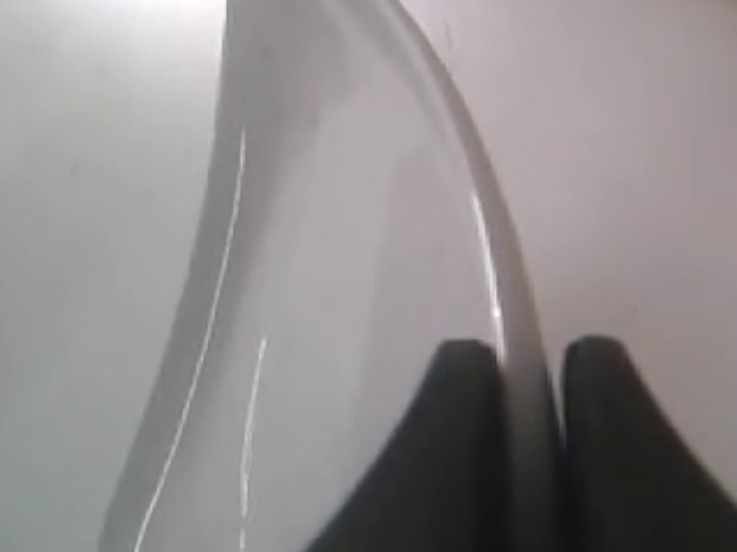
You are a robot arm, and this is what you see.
> In terms of distance to the camera, which is greater: the point at (142, 172) or the point at (514, 35)? Answer in a sentence.
Seen from the camera, of the point at (142, 172) and the point at (514, 35) the further one is the point at (142, 172).
> distance from camera to the point at (696, 202)? Answer in a sentence.
From where the picture was taken, the point at (696, 202) is about 327 mm away.
> What's the depth of the point at (54, 174) in this frame? Answer in a sentence.
The z-distance from the camera to the point at (54, 174) is 531 mm.
> Which is more close to camera, the point at (641, 86) or the point at (45, 183)? Answer in a sentence.
Of the point at (641, 86) and the point at (45, 183), the camera is closer to the point at (641, 86).
> Based on this photo, what's the distance between the point at (657, 135) and the point at (45, 183)? Answer in a sentence.
The distance of the point at (657, 135) from the point at (45, 183) is about 299 mm.
> please estimate depth for the point at (657, 135)
Answer in a sentence.
The range from the camera to the point at (657, 135) is 344 mm.
> How far is the point at (54, 174) located from the point at (696, 202)? Answer in a sentence.
distance from the point at (54, 174) to the point at (696, 202) is roughly 313 mm
